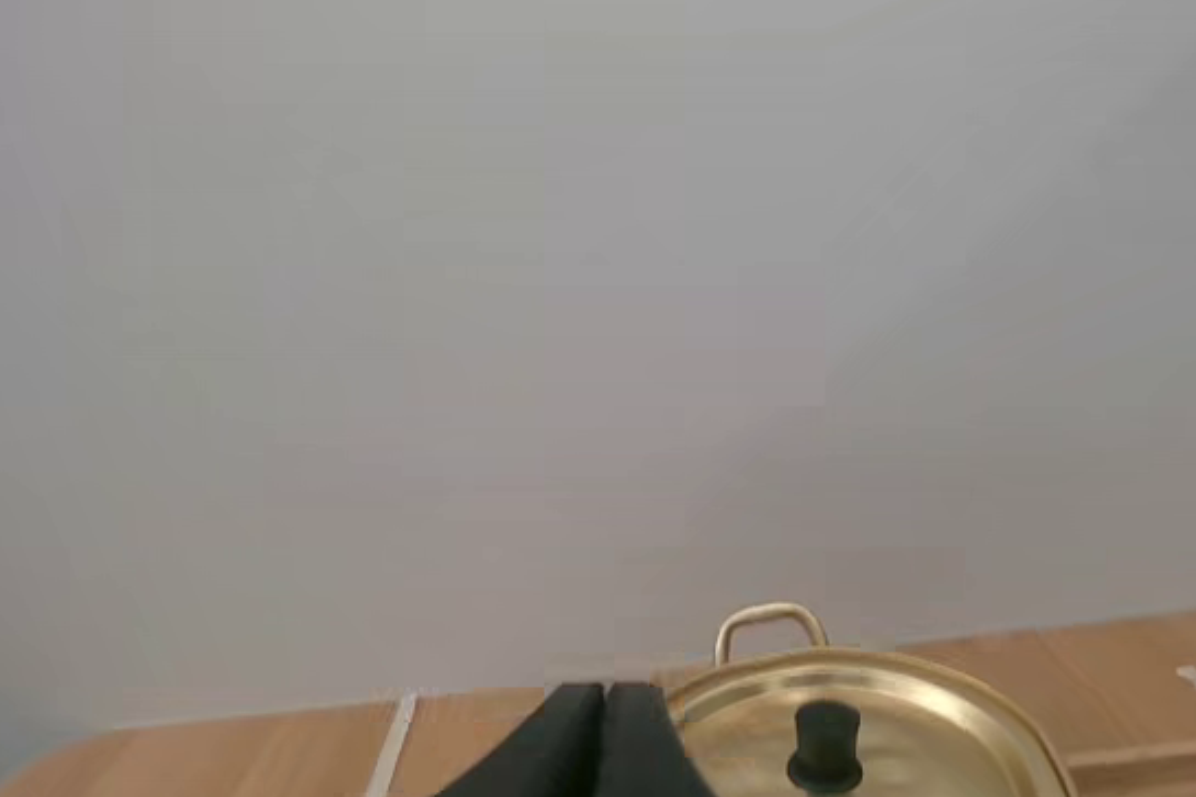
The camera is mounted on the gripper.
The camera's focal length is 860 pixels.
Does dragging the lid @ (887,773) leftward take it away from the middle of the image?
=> no
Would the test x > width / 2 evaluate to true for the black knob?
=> yes
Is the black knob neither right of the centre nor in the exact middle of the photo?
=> no
